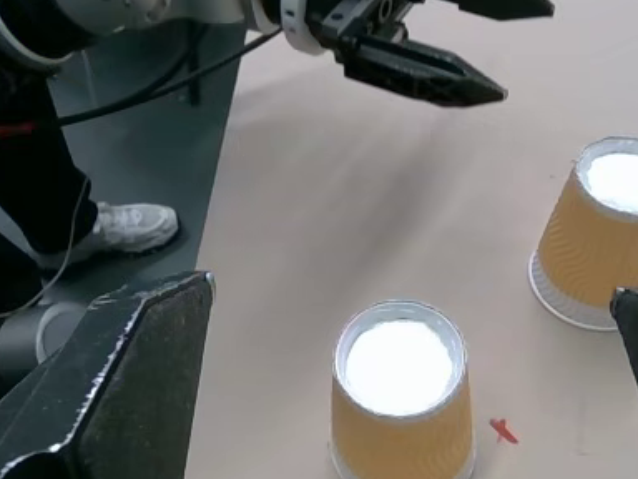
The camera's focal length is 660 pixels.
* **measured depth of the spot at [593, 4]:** 53.3 cm
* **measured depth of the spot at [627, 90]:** 46.2 cm
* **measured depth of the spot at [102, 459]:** 6.4 cm
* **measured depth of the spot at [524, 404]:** 32.3 cm
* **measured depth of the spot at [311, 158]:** 44.3 cm
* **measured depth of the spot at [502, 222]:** 39.7 cm
